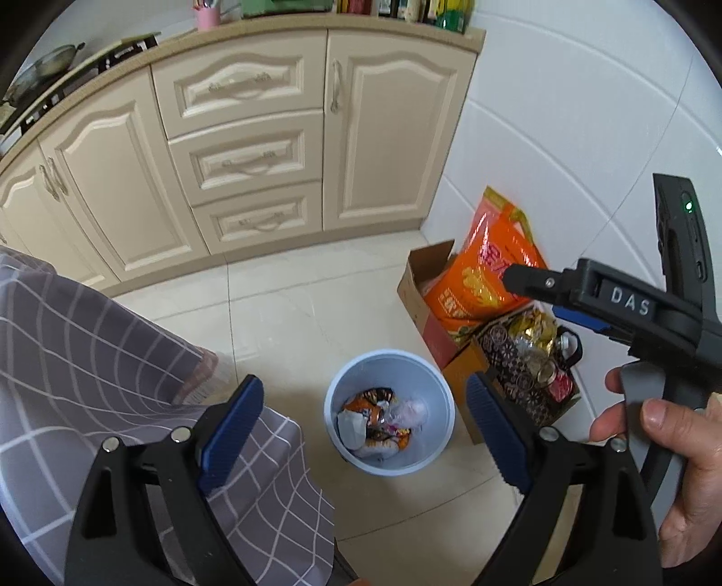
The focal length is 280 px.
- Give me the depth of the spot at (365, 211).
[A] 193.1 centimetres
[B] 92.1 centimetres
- B
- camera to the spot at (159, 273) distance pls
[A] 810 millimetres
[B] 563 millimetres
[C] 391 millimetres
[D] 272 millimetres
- A
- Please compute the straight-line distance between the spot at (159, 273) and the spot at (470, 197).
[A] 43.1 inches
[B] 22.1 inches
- A
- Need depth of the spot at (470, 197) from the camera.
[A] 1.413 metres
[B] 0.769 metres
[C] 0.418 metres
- B
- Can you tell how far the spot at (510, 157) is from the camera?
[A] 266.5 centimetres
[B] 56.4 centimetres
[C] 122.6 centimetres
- B
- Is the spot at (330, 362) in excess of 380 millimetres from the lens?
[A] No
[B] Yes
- B
